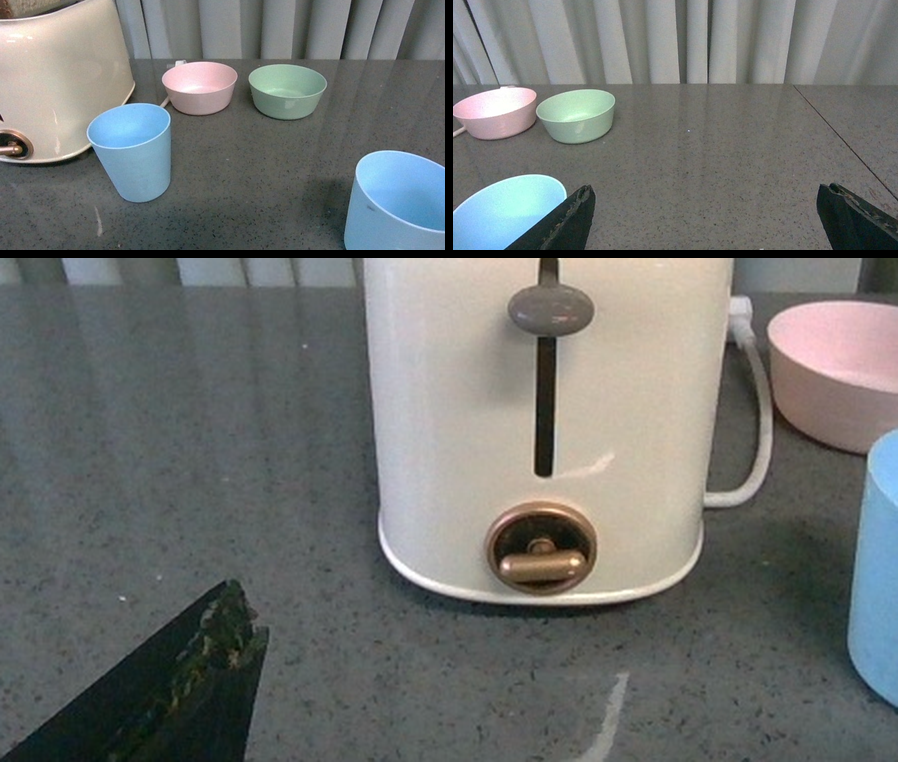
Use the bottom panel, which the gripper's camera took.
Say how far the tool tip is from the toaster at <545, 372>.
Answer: 6.0 inches in a straight line.
